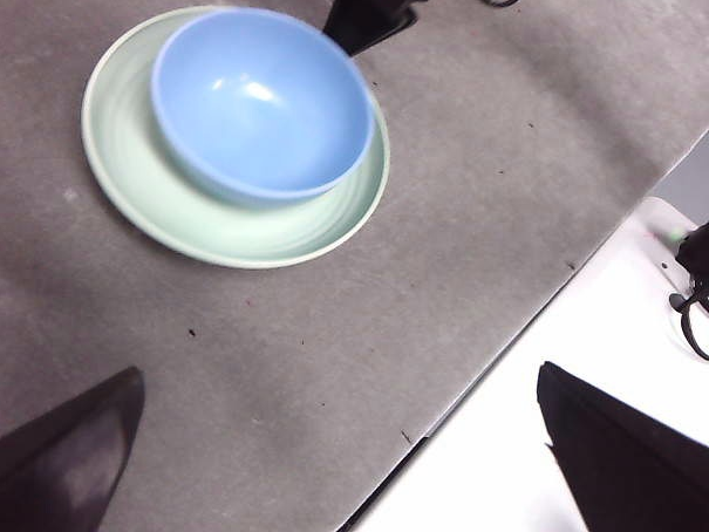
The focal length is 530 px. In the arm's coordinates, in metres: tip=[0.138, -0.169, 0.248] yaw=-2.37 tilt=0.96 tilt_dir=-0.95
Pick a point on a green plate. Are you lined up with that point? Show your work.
Green plate: pixel (210, 230)
Where the gripper would land, going straight down: (262, 516)
Offset right in the picture ≈ -0.054 m
Offset up in the picture ≈ 0.175 m
Picture right, in the arm's axes = (cos(yaw), sin(yaw)) = (cos(-2.37), sin(-2.37)) = (-0.717, -0.697)
Picture up, in the arm's axes = (-sin(yaw), cos(yaw)) = (0.697, -0.717)
Move = offset right * picture right + offset up * picture up = -0.054 * (-0.717, -0.697) + 0.175 * (0.697, -0.717) = (0.161, -0.088) m
Goal = tip + move = (0.138, -0.169) + (0.161, -0.088) = (0.299, -0.257) m
Distance to move = sqrt(0.161^2 + (-0.088)^2) = 0.183 m
Lined up (within 0.02 m)? 0.183 >= 0.02, so no
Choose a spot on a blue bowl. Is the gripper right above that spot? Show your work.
Blue bowl: pixel (261, 103)
Where the gripper would land, going straight down: (262, 516)
Offset right in the picture ≈ -0.029 m
Offset up in the picture ≈ 0.285 m
Picture right, in the arm's axes = (cos(yaw), sin(yaw)) = (cos(-2.37), sin(-2.37)) = (-0.717, -0.697)
Picture up, in the arm's axes = (-sin(yaw), cos(yaw)) = (0.697, -0.717)
Move = offset right * picture right + offset up * picture up = -0.029 * (-0.717, -0.697) + 0.285 * (0.697, -0.717) = (0.219, -0.184) m
Goal = tip + move = (0.138, -0.169) + (0.219, -0.184) = (0.357, -0.353) m
Distance to move = sqrt(0.219^2 + (-0.184)^2) = 0.286 m
Lined up (within 0.02 m)? 0.286 >= 0.02, so no
